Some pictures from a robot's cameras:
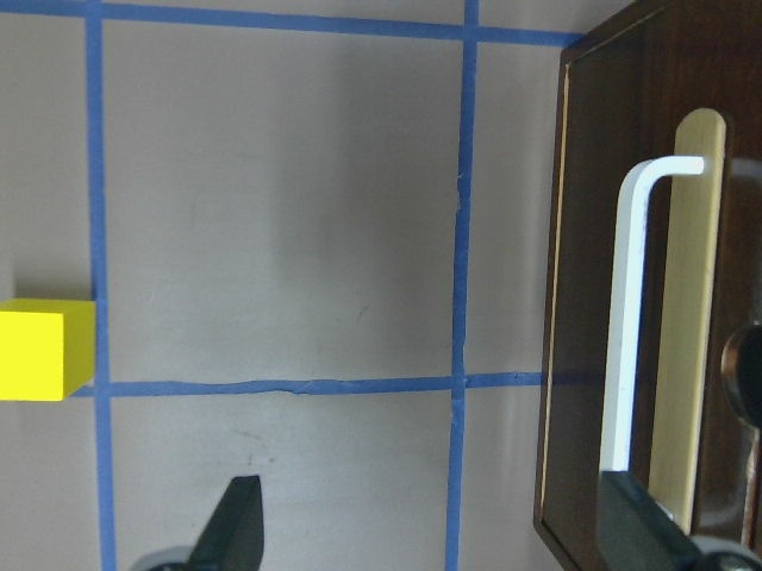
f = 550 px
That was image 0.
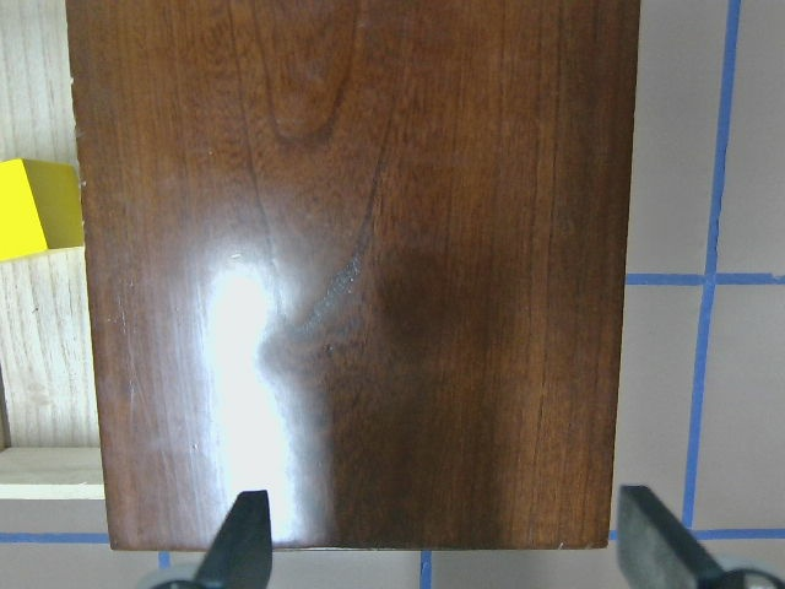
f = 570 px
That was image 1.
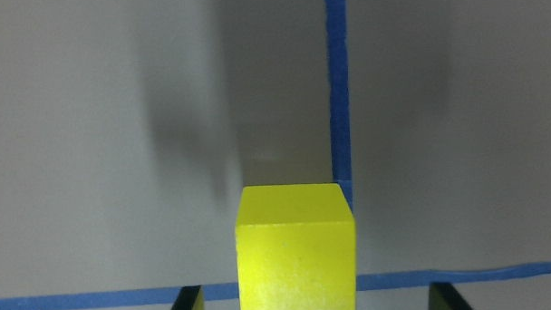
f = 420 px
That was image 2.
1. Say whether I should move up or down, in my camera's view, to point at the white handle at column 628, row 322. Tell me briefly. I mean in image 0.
Should be up.
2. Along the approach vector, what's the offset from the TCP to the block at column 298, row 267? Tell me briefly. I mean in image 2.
Roughly 0.016 m ahead of the tips.
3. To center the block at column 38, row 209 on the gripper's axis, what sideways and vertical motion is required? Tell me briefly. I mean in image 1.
I'd say 0.208 m to the left and 0.088 m up.
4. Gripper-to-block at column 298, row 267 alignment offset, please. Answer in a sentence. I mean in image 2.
The move is 0.005 m to the left and 0.005 m up.
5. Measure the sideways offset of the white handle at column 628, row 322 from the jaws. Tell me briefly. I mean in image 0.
0.094 m to the right or so.
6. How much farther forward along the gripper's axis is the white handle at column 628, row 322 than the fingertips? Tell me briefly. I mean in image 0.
Around 0.087 m forward.
